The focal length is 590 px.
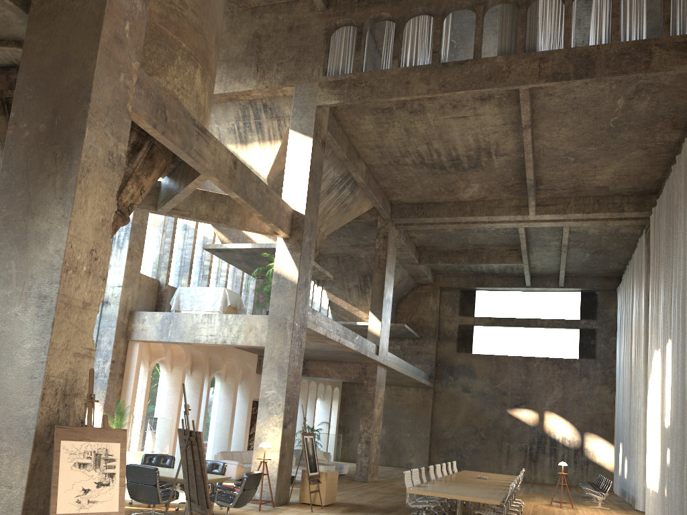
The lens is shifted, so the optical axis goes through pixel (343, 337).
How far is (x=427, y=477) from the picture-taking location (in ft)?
76.1

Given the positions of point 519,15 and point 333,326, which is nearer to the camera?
point 519,15

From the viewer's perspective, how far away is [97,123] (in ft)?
20.3

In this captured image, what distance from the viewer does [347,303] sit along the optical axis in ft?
87.7

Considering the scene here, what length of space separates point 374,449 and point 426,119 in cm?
1033

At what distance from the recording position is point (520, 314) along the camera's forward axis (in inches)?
2166

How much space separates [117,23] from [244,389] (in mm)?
14392

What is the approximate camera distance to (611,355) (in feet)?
85.0

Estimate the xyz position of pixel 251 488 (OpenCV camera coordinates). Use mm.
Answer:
(-1477, 2442, 9511)

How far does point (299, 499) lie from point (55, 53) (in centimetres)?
943

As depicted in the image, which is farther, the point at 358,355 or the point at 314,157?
the point at 358,355

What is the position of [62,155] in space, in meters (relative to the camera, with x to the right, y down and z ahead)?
(-2.91, -1.88, 6.10)

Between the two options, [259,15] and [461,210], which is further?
[461,210]

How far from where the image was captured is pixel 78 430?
18.5ft

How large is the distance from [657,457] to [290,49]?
13.5 m

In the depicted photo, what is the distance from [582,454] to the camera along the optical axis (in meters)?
25.6

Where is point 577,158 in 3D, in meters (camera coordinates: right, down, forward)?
(6.27, -4.78, 15.76)

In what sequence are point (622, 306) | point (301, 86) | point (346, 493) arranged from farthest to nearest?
point (622, 306) > point (346, 493) > point (301, 86)

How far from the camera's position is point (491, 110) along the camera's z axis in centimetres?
1385

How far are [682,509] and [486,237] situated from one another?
1312 centimetres

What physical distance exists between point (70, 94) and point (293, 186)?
23.5 feet

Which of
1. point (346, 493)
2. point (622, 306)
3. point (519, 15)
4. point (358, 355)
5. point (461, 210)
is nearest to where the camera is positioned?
point (519, 15)

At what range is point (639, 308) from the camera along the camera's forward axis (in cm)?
1877
